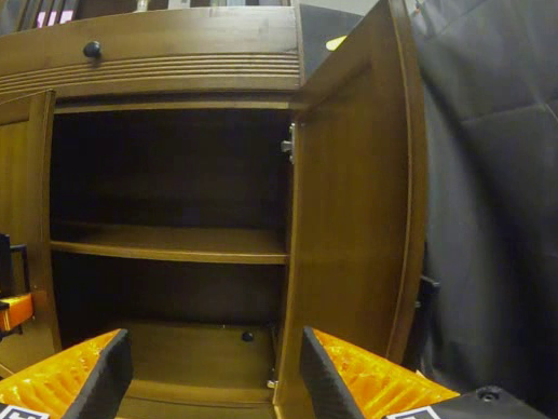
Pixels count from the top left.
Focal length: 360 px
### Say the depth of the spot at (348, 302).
Judging by eye, the spot at (348, 302) is 0.23m from the camera.

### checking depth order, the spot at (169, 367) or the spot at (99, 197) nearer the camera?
Depth-wise, of the spot at (169, 367) and the spot at (99, 197), the nearer is the spot at (169, 367).

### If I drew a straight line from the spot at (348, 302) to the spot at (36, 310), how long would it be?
In the real scene, the spot at (348, 302) and the spot at (36, 310) are separated by 0.35m, point to point.

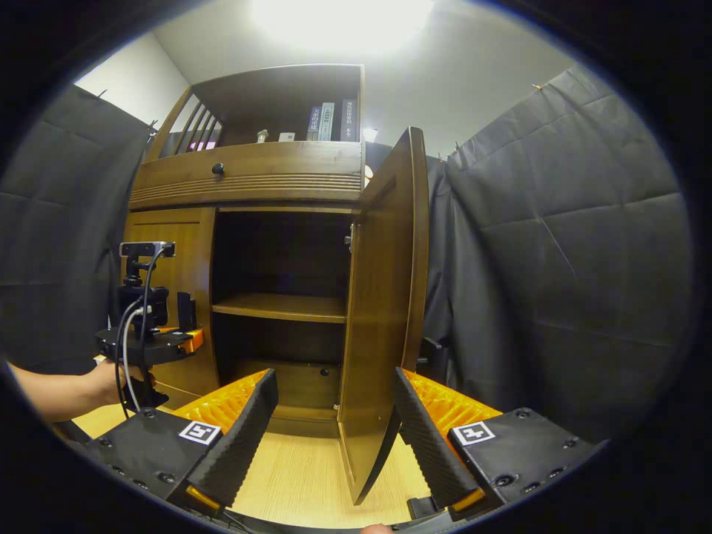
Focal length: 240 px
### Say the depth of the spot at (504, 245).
Judging by eye, the spot at (504, 245) is 0.78m from the camera.

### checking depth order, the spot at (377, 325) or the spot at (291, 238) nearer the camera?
Depth-wise, of the spot at (377, 325) and the spot at (291, 238), the nearer is the spot at (377, 325).

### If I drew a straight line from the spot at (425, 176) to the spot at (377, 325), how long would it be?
In the real scene, the spot at (425, 176) and the spot at (377, 325) are separated by 0.15m, point to point.

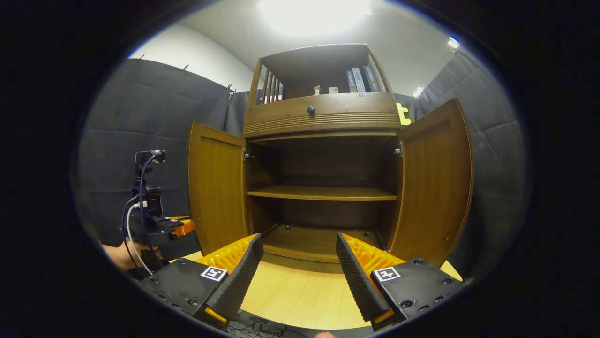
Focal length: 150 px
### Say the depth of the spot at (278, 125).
Judging by eye, the spot at (278, 125) is 0.49m from the camera.

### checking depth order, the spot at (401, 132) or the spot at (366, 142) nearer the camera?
Depth-wise, of the spot at (401, 132) and the spot at (366, 142), the nearer is the spot at (401, 132).

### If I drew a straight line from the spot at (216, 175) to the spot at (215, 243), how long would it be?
In the real scene, the spot at (216, 175) and the spot at (215, 243) are separated by 0.24m, point to point.

